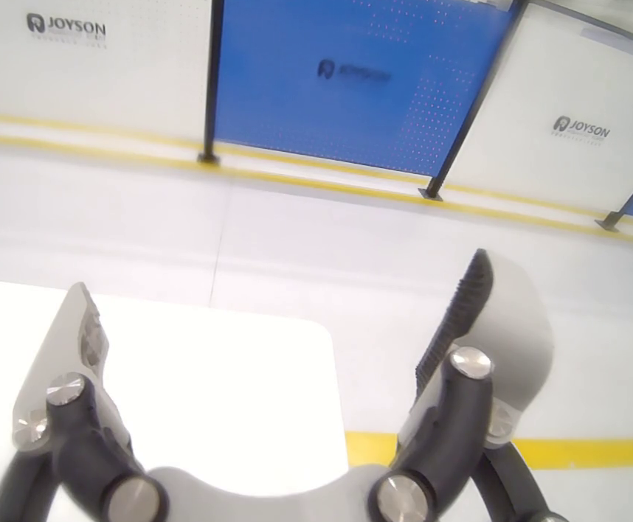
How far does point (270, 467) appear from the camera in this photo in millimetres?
343

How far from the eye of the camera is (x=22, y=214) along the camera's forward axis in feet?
4.423

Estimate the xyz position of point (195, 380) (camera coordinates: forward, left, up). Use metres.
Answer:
(0.392, 0.138, -0.136)

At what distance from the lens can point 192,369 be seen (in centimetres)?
40.0

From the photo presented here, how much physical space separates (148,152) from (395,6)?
4.852 ft

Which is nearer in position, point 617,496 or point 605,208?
point 617,496

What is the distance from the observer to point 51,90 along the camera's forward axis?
174.2cm

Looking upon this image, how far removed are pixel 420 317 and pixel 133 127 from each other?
183.3cm

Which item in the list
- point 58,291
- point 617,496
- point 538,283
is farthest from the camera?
point 538,283

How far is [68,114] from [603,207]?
142.51 inches

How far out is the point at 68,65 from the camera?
167.9cm

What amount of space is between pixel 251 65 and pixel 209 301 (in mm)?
1289

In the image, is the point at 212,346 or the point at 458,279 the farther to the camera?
the point at 458,279

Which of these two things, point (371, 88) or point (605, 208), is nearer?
point (371, 88)

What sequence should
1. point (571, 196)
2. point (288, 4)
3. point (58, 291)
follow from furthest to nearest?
point (571, 196) → point (288, 4) → point (58, 291)

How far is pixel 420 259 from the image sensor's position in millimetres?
1772

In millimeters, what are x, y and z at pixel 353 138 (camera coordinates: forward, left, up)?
(2130, -212, 729)

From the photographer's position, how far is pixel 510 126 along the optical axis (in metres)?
2.198

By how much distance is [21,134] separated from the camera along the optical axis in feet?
5.727

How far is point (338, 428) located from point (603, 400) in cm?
148.0

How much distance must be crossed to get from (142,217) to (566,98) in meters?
2.425

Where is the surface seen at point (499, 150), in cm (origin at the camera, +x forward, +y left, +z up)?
(229.9, -113.9, 69.3)

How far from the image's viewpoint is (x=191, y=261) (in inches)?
55.12
